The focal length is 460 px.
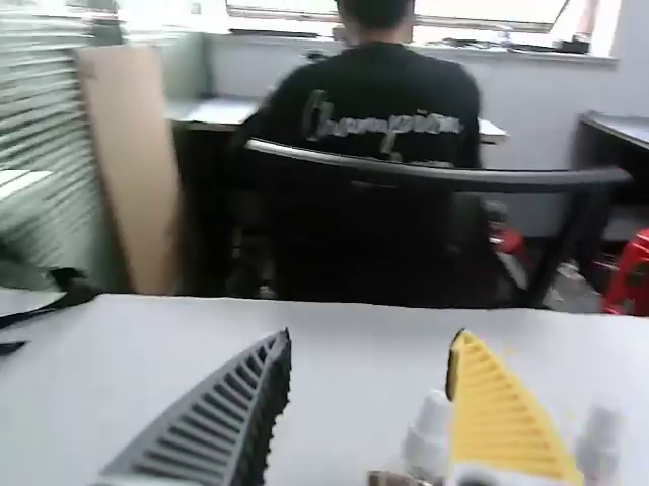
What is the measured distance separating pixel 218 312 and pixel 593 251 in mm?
2011

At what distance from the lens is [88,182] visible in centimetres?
95.2

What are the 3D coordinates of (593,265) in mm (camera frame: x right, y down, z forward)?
(1179, 99, 2022)

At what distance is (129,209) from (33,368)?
66.3cm

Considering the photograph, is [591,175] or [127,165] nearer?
[591,175]

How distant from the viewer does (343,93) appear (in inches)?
32.25

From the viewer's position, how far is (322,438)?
0.397 metres

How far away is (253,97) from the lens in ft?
6.290

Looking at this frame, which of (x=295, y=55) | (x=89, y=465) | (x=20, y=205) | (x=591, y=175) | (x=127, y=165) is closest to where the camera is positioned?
(x=89, y=465)

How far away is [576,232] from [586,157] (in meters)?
1.871

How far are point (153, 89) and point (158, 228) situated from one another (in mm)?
367

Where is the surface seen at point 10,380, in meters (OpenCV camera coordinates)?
(-0.302, 0.131, 0.438)

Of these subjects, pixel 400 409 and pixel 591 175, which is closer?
pixel 400 409

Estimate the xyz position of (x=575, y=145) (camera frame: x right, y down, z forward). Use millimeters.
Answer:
(1171, -460, 2154)

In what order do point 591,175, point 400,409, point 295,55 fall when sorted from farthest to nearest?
point 295,55 → point 591,175 → point 400,409

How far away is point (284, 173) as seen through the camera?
23.13 inches

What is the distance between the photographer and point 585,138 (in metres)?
2.143

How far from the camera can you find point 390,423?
415 mm

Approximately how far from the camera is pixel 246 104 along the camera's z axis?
70.01 inches

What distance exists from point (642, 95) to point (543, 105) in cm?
45.4

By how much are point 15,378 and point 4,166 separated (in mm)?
453

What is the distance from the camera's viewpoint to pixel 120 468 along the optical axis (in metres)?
0.077

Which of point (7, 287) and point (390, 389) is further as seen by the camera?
point (7, 287)
